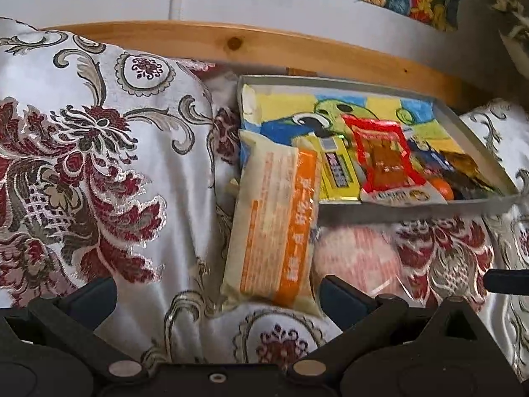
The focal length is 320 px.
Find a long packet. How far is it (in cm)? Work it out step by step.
Pixel: (269, 258)
Endpoints: (270, 301), (288, 146)
Apparent span = √((288 − 270)² + (301 − 146)²) = 156 px
Actual span ≈ 10.5 cm
Depth = focal length × actual span ÷ apparent span = 320 × 10.5 ÷ 156 = 21.5 cm
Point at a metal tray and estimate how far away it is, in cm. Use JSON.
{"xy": [334, 213], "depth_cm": 25.6}
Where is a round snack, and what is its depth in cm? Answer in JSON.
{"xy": [358, 255], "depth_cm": 22.6}
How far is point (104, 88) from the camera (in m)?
0.272
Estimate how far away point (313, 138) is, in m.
0.329
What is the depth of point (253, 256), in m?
0.204
